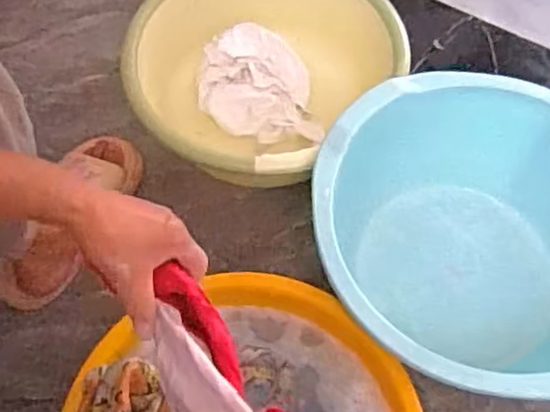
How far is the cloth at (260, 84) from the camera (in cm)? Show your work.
Edge pixels: (197, 83), (309, 83)
Physical span ≈ 16.5 cm
Span in pixels = 309 - 197 = 112 px
Focal length ≈ 640 px
Depth = focal length × physical span / span in pixels = 640 × 16.5 / 112 = 94.3 cm
